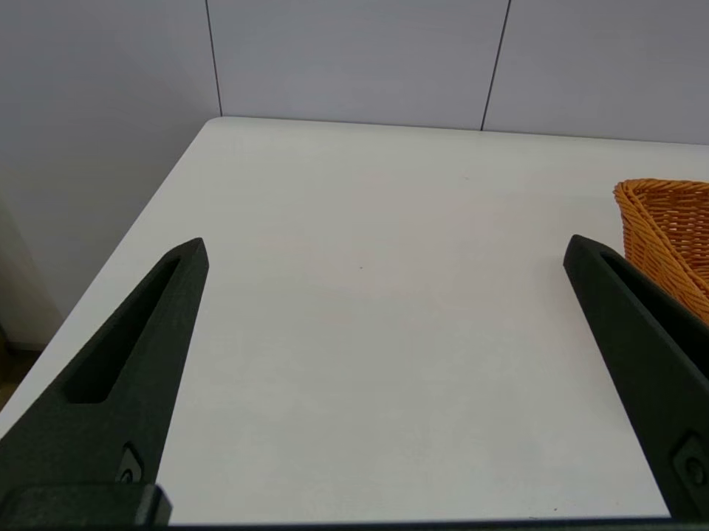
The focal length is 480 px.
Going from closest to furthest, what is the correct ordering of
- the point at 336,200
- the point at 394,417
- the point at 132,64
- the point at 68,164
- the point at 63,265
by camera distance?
the point at 394,417 → the point at 336,200 → the point at 132,64 → the point at 68,164 → the point at 63,265

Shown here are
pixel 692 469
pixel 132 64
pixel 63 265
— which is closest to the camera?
pixel 692 469

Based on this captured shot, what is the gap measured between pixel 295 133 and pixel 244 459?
489mm

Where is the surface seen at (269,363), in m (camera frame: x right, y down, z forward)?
(-0.064, 0.075, 0.361)

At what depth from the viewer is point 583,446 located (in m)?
0.32

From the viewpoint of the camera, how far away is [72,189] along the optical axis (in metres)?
0.83

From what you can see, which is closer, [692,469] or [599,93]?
[692,469]

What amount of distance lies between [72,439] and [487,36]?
2.295 feet

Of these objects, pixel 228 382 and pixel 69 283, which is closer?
pixel 228 382

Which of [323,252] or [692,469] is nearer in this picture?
[692,469]

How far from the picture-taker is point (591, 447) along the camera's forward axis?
0.32 m

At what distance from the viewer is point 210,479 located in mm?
290

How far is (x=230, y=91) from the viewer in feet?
2.29

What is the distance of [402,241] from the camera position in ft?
1.61

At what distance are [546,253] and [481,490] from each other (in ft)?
0.91

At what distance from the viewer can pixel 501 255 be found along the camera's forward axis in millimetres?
484

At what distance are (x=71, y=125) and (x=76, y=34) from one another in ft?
0.48

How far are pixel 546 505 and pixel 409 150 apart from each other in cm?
47.9

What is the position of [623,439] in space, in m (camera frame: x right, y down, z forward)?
(0.189, 0.122, 0.328)

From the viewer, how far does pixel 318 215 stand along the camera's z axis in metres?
0.52

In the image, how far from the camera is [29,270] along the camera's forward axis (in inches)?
37.82

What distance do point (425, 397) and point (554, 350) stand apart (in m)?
0.12

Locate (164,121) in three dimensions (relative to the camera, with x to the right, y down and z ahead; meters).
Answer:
(-0.293, -0.223, 0.737)
